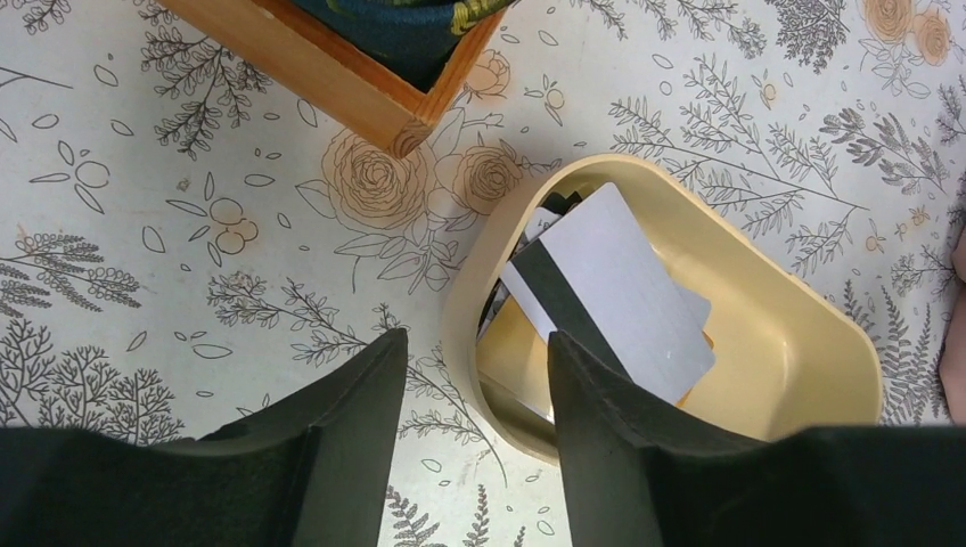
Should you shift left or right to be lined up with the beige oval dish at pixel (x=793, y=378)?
Right.
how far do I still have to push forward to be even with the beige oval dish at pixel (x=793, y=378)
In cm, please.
About 3 cm.
